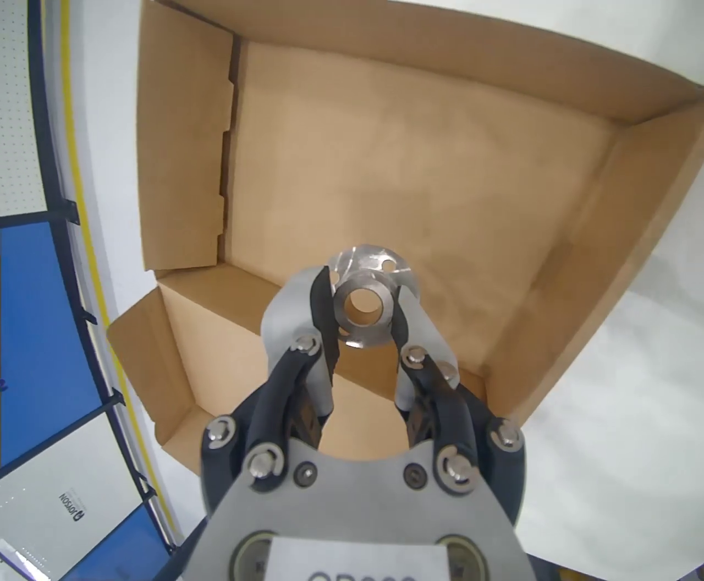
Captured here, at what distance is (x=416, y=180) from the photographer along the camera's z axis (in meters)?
0.193

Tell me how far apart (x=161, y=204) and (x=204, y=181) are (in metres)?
0.043

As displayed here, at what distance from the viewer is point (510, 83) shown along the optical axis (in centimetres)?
15.0

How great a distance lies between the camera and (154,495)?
2.534m

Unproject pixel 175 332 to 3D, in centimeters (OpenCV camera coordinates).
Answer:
(-18.4, 4.3, 27.2)

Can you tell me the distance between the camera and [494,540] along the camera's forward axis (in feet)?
0.156

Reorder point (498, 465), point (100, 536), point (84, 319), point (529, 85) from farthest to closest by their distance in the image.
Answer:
point (100, 536) → point (84, 319) → point (529, 85) → point (498, 465)

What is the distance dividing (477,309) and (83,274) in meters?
2.073

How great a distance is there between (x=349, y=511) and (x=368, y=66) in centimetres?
23.7

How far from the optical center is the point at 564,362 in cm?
13.2

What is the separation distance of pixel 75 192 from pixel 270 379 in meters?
1.898

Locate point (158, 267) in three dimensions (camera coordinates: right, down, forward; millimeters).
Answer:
(-177, -22, 237)

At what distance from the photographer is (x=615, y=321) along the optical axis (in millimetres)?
176

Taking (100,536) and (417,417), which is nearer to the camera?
(417,417)

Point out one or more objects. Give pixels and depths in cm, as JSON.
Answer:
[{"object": "metal flange", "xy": [380, 263], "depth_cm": 13.7}]

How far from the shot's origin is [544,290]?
0.175m

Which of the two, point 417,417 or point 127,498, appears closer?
point 417,417

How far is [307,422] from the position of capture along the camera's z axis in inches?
3.41
